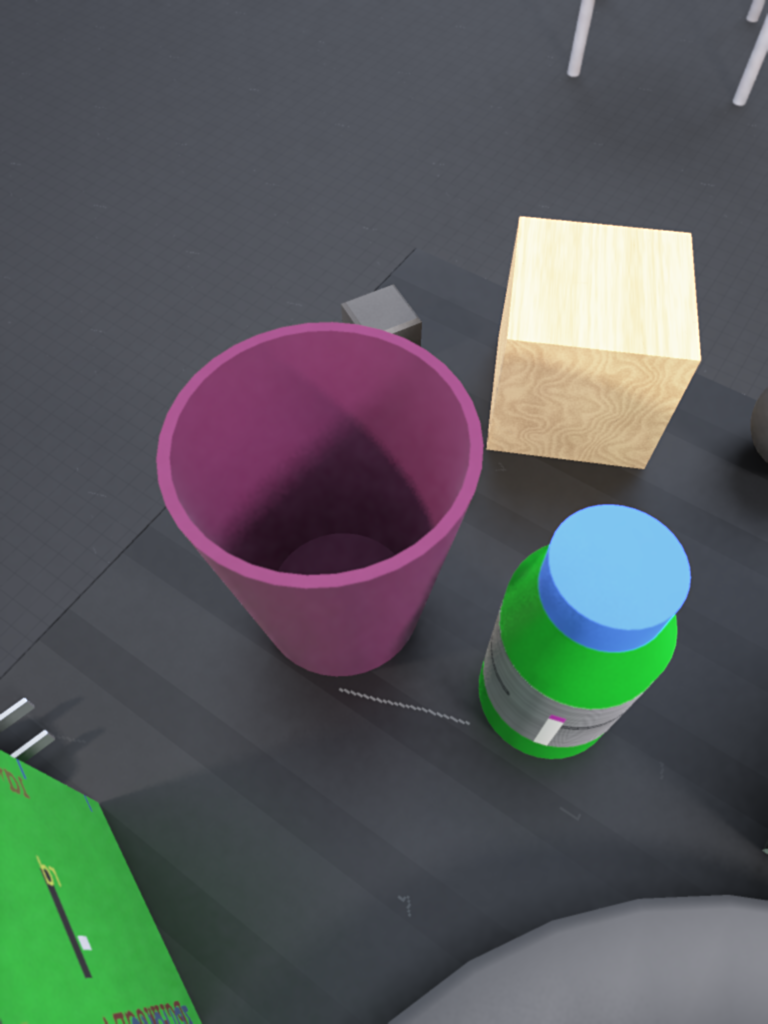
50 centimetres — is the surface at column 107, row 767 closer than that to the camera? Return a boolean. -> True
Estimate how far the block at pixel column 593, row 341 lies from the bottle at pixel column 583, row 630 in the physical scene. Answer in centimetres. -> 11.0 centimetres.
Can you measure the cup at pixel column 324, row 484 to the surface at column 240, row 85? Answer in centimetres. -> 182.4 centimetres.
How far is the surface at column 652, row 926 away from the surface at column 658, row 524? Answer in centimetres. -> 10.0 centimetres.
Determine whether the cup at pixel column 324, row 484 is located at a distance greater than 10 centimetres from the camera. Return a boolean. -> True
